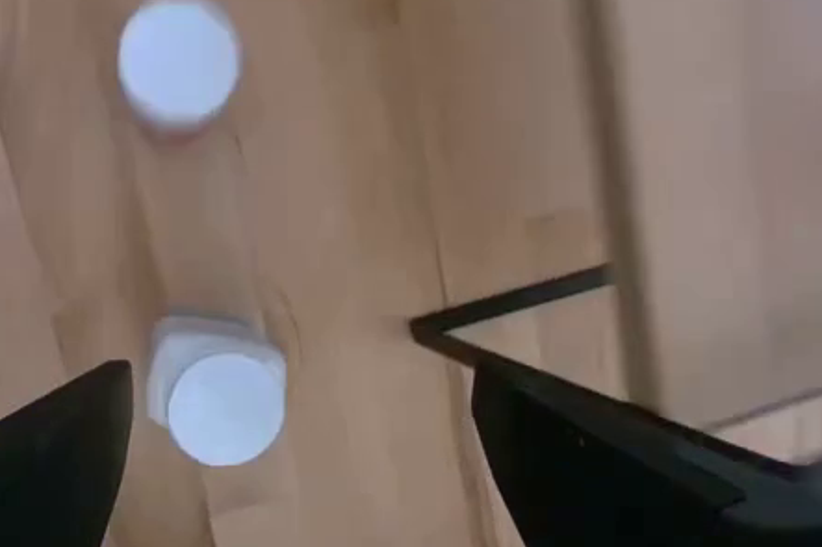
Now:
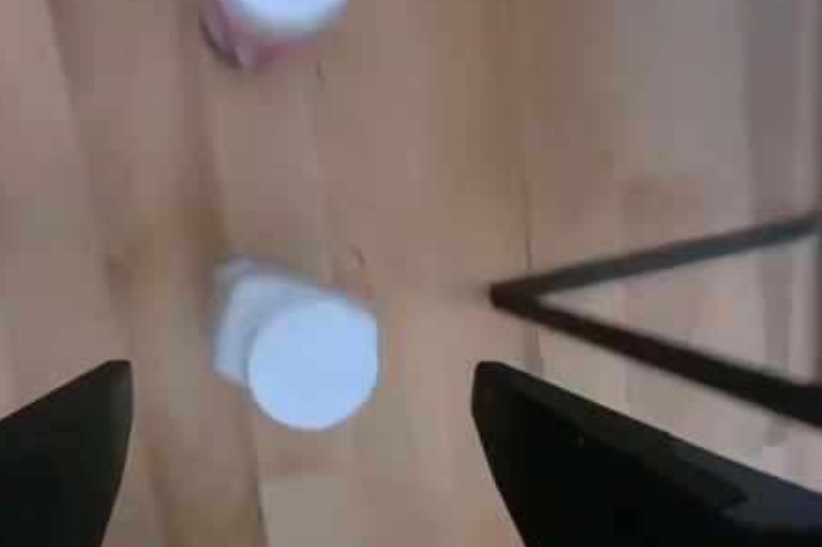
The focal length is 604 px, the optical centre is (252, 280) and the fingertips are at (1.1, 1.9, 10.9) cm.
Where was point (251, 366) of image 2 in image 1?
[172, 412]
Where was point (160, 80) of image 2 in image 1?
[95, 158]
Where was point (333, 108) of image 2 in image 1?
[252, 172]
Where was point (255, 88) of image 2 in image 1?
[180, 158]
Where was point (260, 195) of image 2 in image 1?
[192, 253]
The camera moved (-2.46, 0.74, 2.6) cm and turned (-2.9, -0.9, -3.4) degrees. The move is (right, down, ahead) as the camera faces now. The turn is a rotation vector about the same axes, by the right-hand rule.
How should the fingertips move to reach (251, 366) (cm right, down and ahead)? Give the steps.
Match in image 1: (172, 412)
Lens distortion: small
Without the rotation = (172, 412) rotated by (2.9, 0.9, 3.4) degrees = (176, 375)
Shift in x = 176 - 251 = -75 px
Pixels from centre = 176 - 252 = -76 px
Depth = (focal length × move right - pixels from centre × move ahead) / shift = (604 × (-2.46) - (-76) × 2.6) / (-75) = (-1485.84 - (-197.6)) / (-75) = -1288.24 / (-75) = 17.2 cm
Right of the camera = (x - centre x) × depth / focal length = (251 - 252) × 17.2 / 604 = 0.0 cm
Down from the camera = (y - centre y) × depth / focal length = (366 - 280) × 17.2 / 604 = 2.4 cm
From the fingertips = (right, down, depth) - fingertips = (0.0, 2.4, 17.2) - (1.1, 1.9, 10.9) = (-1.1, 0.5, 6.3) cm
Between the fingers? no
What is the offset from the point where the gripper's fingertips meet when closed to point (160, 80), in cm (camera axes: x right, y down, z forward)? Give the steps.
Match in image 1: (95, 158)
Lens distortion: small
Without the rotation = (95, 158) rotated by (2.9, 0.9, 3.4) degrees = (112, 117)
Shift in x = 112 - 160 = -48 px
Pixels from centre = 112 - 252 = -140 px
Depth = (focal length × move right - pixels from centre × move ahead) / shift = (604 × (-2.46) - (-140) × 2.6) / (-48) = (-1485.84 - (-364)) / (-48) = -1121.84 / (-48) = 23.4 cm
Right of the camera = (x - centre x) × depth / focal length = (160 - 252) × 23.4 / 604 = -3.6 cm
Down from the camera = (y - centre y) × depth / focal length = (80 - 280) × 23.4 / 604 = -7.7 cm
From the fingertips = (right, down, depth) - fingertips = (-3.6, -7.7, 23.4) - (1.1, 1.9, 10.9) = (-4.7, -9.6, 12.5) cm
Between the fingers? no
